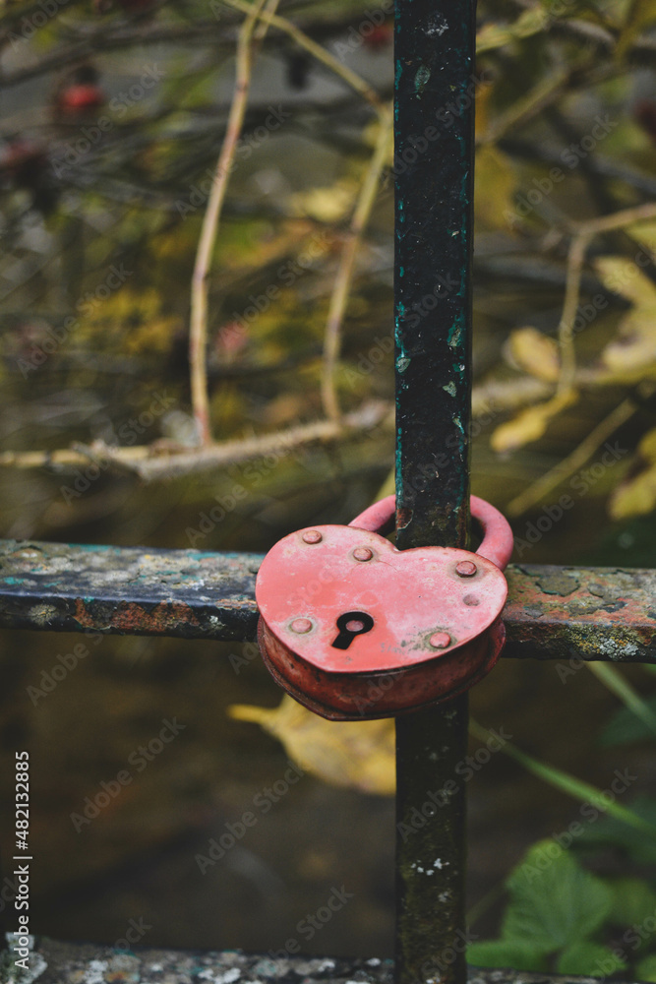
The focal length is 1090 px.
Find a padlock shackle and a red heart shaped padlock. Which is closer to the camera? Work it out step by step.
Padlock shackle: pixel (479, 511), depth ≈ 28.0 cm
Red heart shaped padlock: pixel (380, 614), depth ≈ 24.8 cm
Depths: 24.8 < 28.0
Closer: red heart shaped padlock
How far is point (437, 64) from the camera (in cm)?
24.8
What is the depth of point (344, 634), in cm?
24.8
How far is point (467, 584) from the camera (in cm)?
25.0
